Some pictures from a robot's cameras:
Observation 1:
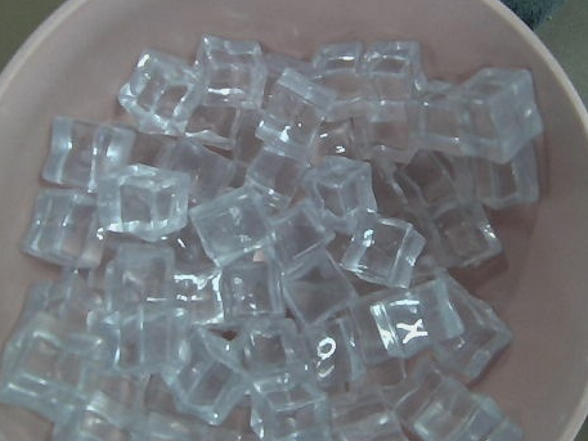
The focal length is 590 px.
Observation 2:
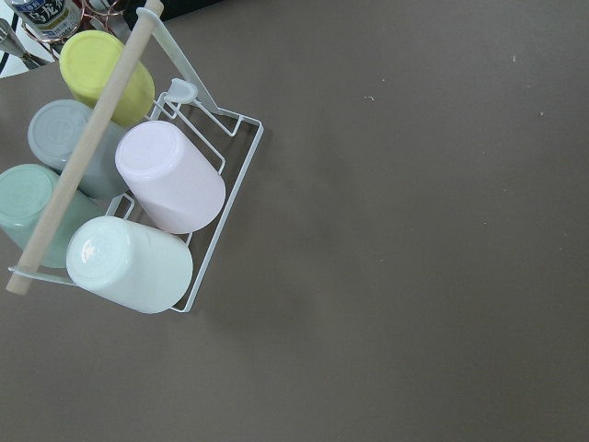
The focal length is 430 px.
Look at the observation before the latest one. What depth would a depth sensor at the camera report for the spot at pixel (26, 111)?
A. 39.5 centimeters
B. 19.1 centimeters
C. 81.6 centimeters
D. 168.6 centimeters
B. 19.1 centimeters
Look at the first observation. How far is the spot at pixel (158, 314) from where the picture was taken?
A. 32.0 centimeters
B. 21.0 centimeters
B. 21.0 centimeters
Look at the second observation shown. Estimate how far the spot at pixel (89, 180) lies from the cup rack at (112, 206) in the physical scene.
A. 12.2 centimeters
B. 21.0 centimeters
A. 12.2 centimeters
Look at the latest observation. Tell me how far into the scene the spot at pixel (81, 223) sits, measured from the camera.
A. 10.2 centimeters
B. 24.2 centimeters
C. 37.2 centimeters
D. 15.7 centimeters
C. 37.2 centimeters
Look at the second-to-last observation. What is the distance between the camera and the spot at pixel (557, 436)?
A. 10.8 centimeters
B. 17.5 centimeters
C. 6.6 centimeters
B. 17.5 centimeters
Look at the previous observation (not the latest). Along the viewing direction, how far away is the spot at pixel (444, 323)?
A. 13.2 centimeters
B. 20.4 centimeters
B. 20.4 centimeters
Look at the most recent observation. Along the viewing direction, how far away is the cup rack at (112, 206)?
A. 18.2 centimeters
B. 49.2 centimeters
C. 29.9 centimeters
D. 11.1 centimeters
B. 49.2 centimeters
